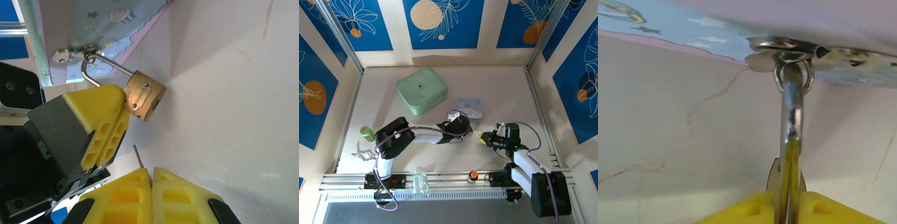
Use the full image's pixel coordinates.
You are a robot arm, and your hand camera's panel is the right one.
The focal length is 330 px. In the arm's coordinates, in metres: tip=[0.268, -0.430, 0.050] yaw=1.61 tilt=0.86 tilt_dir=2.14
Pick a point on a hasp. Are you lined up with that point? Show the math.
Hasp: pixel (784, 46)
Going straight down, the gripper lands at: (730, 186)
Gap right in the image ≈ -0.020 m, ignoring height (the point only appears right of the landing spot because of the viewpoint)
Gap up in the image ≈ 0.044 m
Image right, in the arm's axes = (cos(yaw), sin(yaw)) = (cos(1.61), sin(1.61)) = (-0.039, 0.999)
Image up, in the arm's axes = (-sin(yaw), cos(yaw)) = (-0.999, -0.039)
Move = gap right × image right + gap up × image up = -0.020 × (-0.039, 0.999) + 0.044 × (-0.999, -0.039) = (-0.043, -0.022) m
Target = tip + move = (0.268, -0.430) + (-0.043, -0.022) = (0.225, -0.452) m
Distance to move = √((-0.043)² + (-0.022)²) = 0.048 m
Lined up (within 0.02 m)? 0.048 ≥ 0.02, so no
